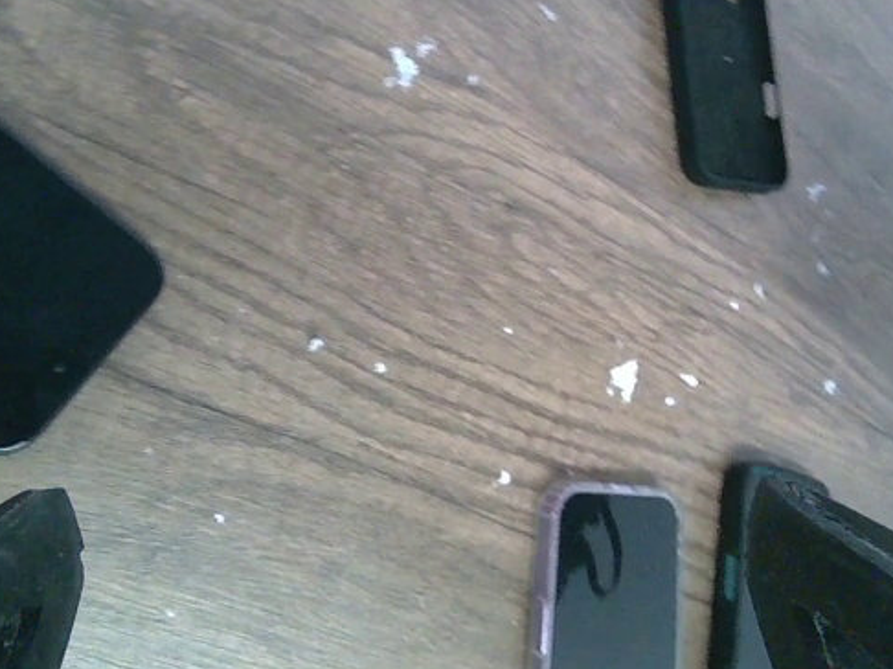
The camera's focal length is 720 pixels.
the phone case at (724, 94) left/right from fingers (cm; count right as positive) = 16.6
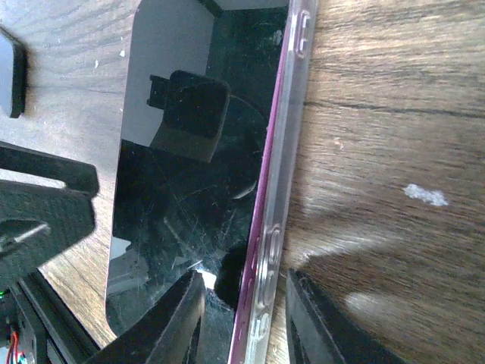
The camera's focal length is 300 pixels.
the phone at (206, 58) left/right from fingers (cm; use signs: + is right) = -1.4
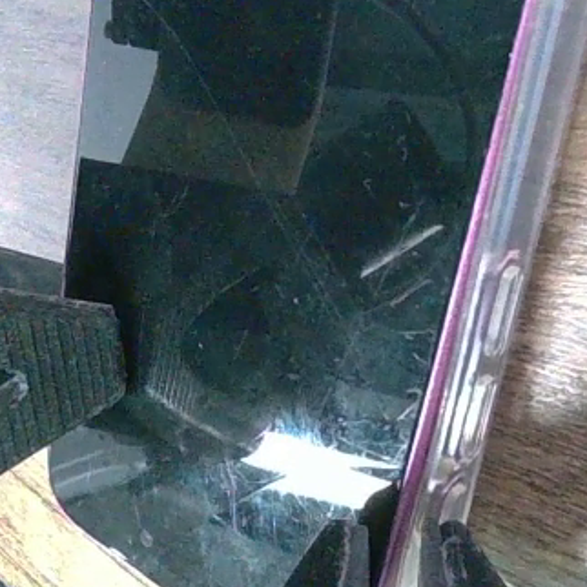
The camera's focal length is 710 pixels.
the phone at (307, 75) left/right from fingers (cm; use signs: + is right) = -1.2
